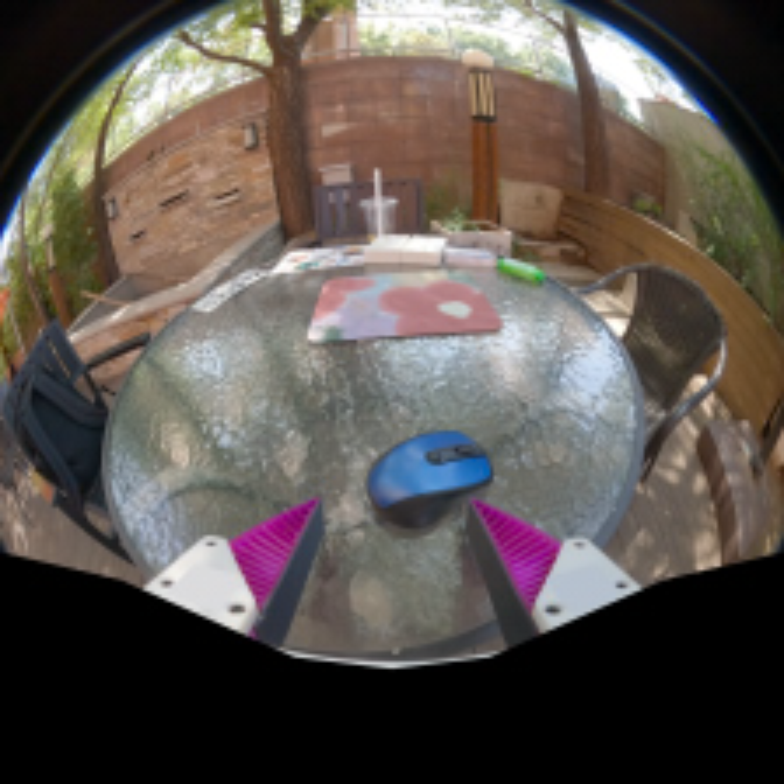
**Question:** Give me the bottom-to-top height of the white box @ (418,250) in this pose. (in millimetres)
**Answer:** roughly 29 mm

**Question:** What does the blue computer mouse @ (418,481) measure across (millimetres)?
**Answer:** roughly 58 mm

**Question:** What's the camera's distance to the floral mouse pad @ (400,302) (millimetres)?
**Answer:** roughly 434 mm

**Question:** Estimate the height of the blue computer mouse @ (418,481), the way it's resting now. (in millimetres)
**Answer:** roughly 27 mm

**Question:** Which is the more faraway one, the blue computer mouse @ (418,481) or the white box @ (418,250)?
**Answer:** the white box

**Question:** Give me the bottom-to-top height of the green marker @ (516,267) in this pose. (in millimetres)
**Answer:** roughly 21 mm

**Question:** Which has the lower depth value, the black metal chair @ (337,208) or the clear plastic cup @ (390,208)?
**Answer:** the clear plastic cup

